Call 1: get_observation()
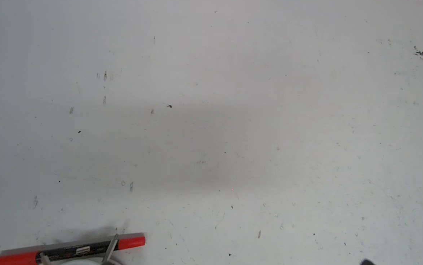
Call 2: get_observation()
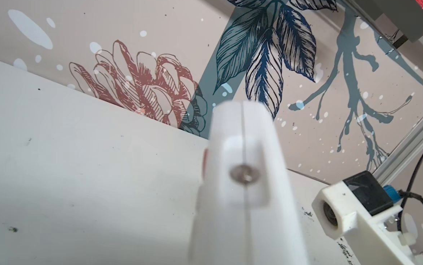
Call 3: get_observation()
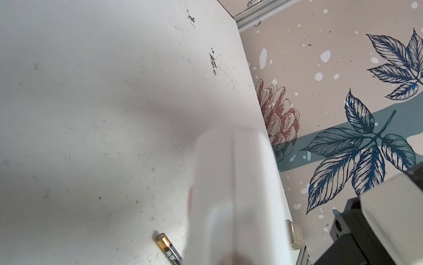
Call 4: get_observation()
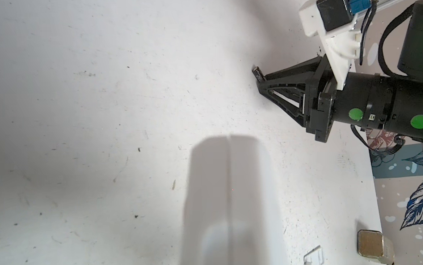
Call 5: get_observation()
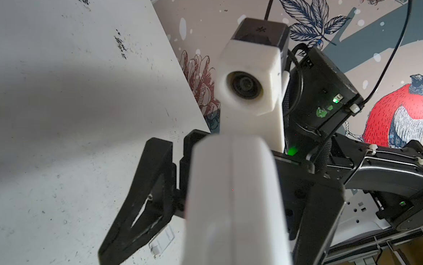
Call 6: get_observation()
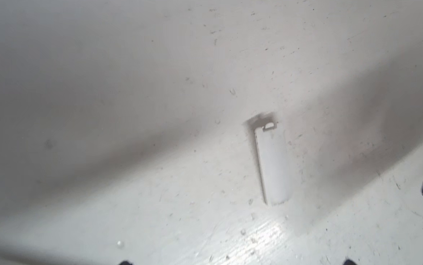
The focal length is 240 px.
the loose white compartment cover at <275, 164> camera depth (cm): 19.0
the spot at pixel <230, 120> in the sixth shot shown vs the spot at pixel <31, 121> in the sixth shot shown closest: spot at pixel <31, 121> in the sixth shot shown
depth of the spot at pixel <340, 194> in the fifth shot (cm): 14.2
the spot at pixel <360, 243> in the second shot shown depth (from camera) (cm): 16.6
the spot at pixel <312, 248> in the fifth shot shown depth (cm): 12.4
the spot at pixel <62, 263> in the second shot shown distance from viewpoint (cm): 22.1
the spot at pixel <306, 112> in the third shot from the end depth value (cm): 28.6
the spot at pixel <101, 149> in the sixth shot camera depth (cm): 15.8
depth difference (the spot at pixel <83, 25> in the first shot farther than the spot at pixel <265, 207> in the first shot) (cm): 9.1
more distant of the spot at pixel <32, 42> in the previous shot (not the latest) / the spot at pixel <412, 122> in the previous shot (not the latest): spot at pixel <412, 122> in the previous shot (not the latest)
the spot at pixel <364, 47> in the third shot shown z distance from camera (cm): 67.0
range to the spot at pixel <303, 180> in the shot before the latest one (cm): 15.3
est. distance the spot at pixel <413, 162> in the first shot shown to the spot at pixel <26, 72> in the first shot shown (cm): 55.1
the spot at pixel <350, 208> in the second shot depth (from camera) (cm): 16.4
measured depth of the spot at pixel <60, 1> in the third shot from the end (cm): 18.5
